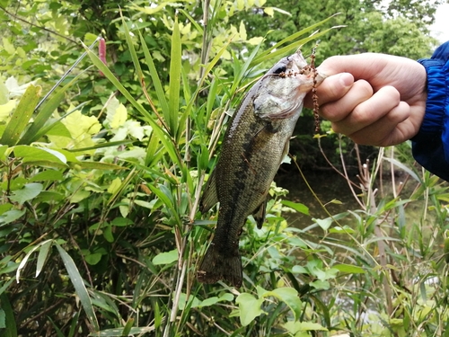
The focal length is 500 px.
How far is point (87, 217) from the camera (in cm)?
67.0
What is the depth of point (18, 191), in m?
0.542
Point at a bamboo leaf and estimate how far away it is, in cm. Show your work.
Pixel: (139, 108)
Opposite edges: (84, 46), (183, 165)
Apparent size = √((183 − 84)² + (165 − 46)²) = 155 px
Actual size ≈ 16.5 cm
Depth = focal length × actual size / apparent size = 500 × 16.5 / 155 = 53.2 cm
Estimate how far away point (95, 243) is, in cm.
69.5
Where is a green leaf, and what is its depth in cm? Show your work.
Pixel: (174, 78)
Opposite edges: (172, 134), (176, 16)
Apparent size = √((176 − 172)² + (134 − 16)²) = 118 px
Actual size ≈ 12.1 cm
Depth = focal length × actual size / apparent size = 500 × 12.1 / 118 = 51.3 cm
